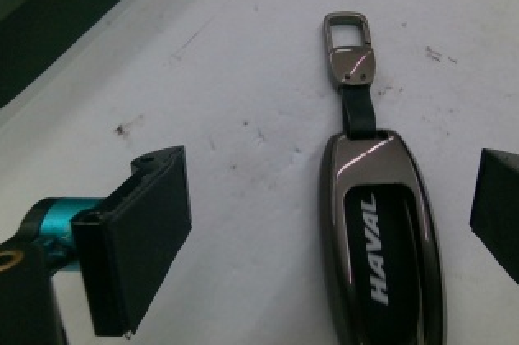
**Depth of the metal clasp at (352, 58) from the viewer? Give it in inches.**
6.3 inches.

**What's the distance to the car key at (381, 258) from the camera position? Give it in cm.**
12.6 centimetres.

